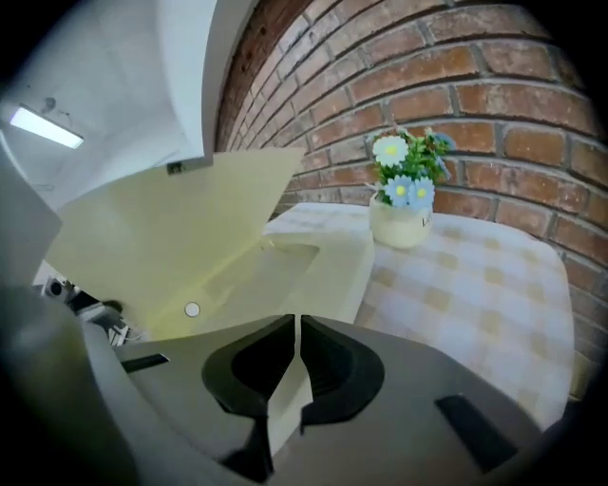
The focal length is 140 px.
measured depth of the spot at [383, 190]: 21.4 cm.
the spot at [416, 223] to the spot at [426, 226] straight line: 2.6 cm.
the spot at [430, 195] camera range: 12.5 cm.
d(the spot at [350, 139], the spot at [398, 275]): 30.8 cm.
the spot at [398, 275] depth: 18.1 cm.
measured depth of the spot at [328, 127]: 30.1 cm.
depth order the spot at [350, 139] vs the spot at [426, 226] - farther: The spot at [350, 139].
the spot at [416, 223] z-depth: 18.5 cm.
